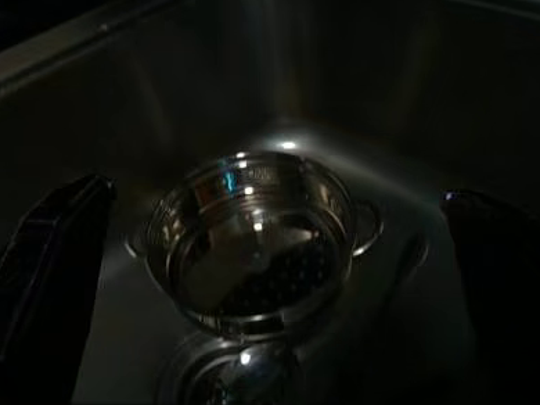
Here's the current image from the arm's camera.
The steel bowl — how wide is it in reality in cm? Answer: The width across the steel bowl works out to 16.0 cm.
